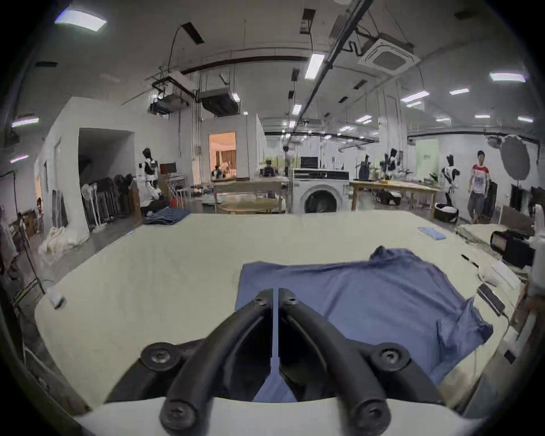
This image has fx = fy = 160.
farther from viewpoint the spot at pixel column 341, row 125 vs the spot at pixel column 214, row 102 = the spot at pixel column 341, row 125
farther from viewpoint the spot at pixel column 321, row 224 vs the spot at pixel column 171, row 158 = the spot at pixel column 171, row 158
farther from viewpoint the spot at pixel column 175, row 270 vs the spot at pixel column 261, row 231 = the spot at pixel column 261, row 231
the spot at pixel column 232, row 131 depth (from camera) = 5.80m
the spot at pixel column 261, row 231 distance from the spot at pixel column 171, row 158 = 6.10m
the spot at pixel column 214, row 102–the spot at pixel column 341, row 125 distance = 6.95m
